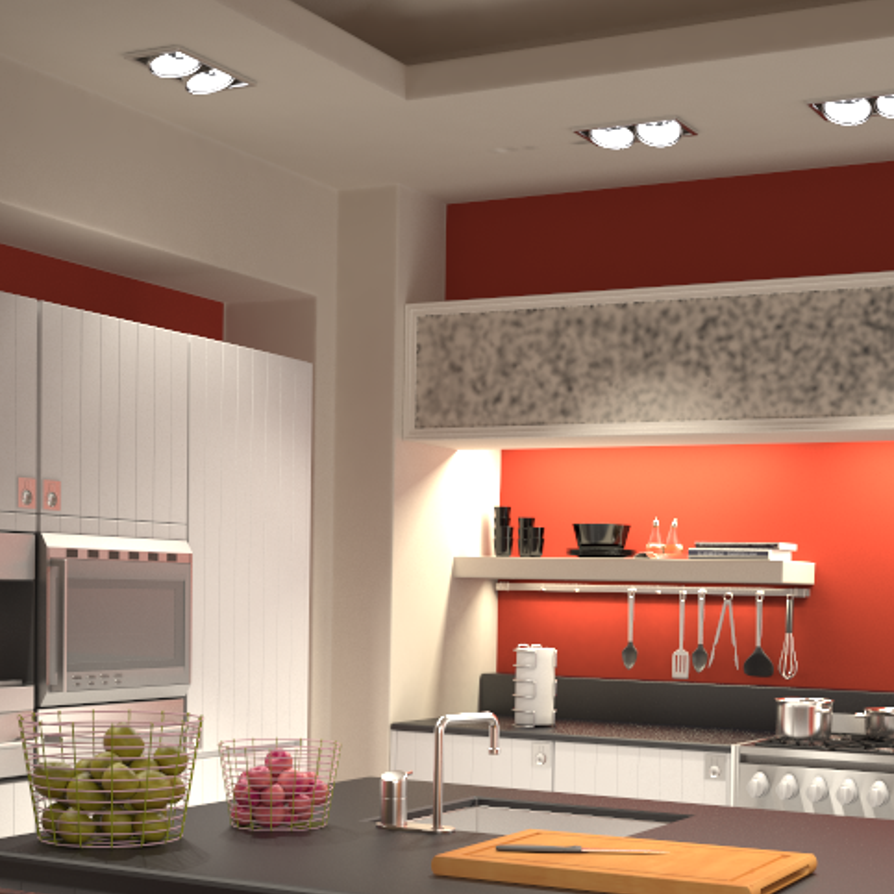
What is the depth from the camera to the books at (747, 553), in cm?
615.4
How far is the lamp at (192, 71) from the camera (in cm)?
474.7
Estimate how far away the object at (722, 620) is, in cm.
637.3
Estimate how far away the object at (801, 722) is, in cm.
562.2
